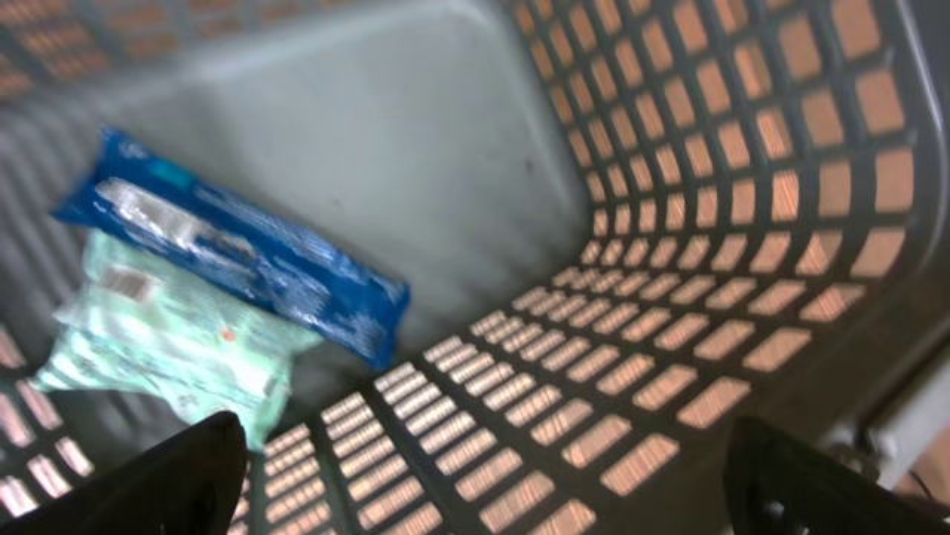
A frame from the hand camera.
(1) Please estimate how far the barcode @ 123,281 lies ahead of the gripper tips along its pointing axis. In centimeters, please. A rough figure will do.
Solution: Approx. 16 cm
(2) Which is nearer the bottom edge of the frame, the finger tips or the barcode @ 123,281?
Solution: The finger tips
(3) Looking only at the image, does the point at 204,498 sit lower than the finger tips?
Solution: Yes
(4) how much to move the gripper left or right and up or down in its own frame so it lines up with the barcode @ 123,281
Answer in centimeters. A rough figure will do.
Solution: Left 19 cm; down 5 cm
